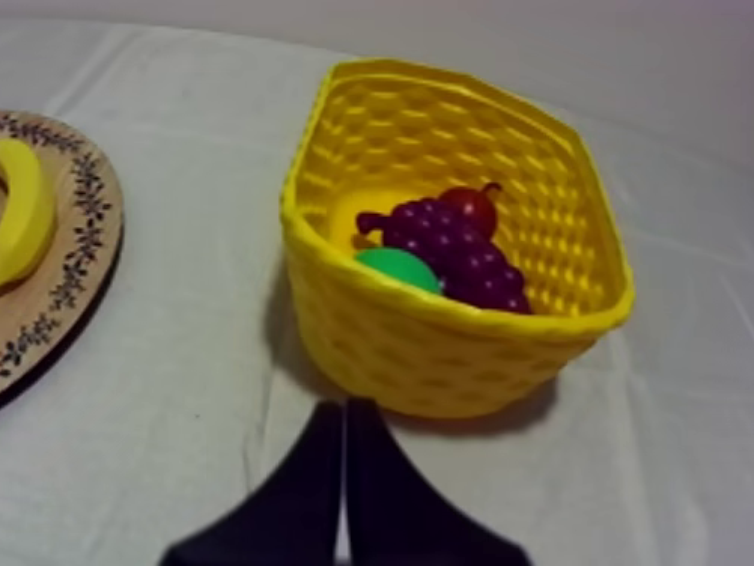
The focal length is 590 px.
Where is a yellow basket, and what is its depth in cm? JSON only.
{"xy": [416, 128], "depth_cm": 40.4}
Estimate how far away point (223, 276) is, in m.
0.350
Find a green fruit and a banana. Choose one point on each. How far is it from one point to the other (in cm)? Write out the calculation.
Green fruit: at (405, 259), depth ≈ 31.0 cm
Banana: at (21, 238), depth ≈ 29.4 cm
Gap across the image ≈ 22.0 cm
Depth gap = 31.0 - 29.4 = 1.6 cm
Distance = sqrt(gap across the image^2 + depth gap^2) = sqrt(22.0^2 + 1.6^2) = 22.1 cm
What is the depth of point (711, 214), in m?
0.557
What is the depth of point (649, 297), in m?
0.431
